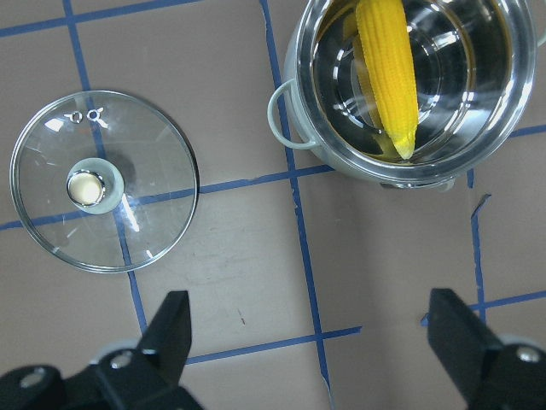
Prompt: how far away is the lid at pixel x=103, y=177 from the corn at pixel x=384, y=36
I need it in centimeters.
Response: ~35.1 centimeters

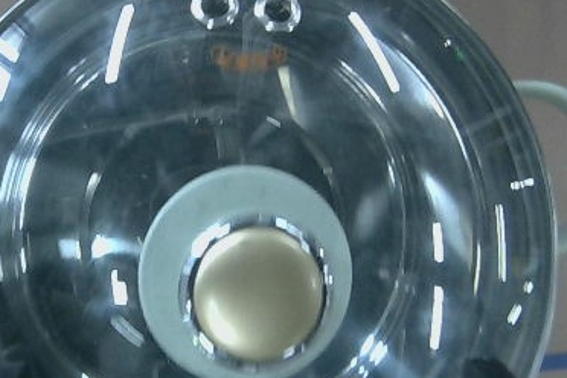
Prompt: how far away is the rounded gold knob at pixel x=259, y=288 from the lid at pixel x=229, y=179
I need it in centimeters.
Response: ~3.4 centimeters

